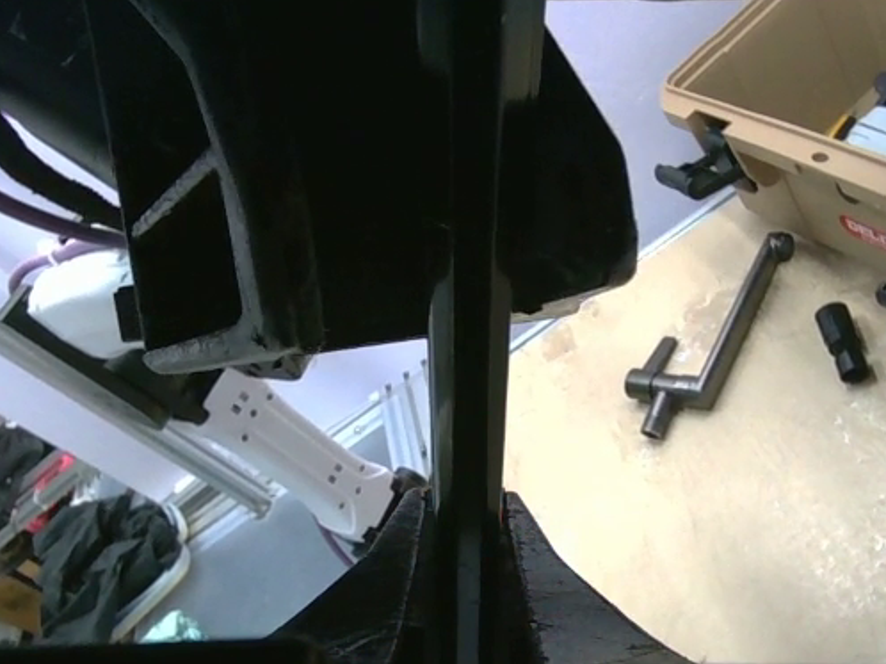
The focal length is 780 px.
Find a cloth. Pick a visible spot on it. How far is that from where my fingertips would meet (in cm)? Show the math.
Where the fingertips would meet: pixel (468, 548), depth ≈ 14.8 cm
Cloth: pixel (105, 547), depth ≈ 100.0 cm
Forward = object depth - fingertip depth = 100.0 - 14.8 = 85.2 cm
Right of the fingertips ≈ -48.4 cm
Down from the fingertips ≈ 15.1 cm
Total distance = sqrt(forward^2 + right^2 + down^2) = sqrt(85.2^2 + (-48.4)^2 + 15.1^2) = 99.1 cm
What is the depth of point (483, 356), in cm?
9.7
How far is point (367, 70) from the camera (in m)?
0.132
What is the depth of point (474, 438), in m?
0.105
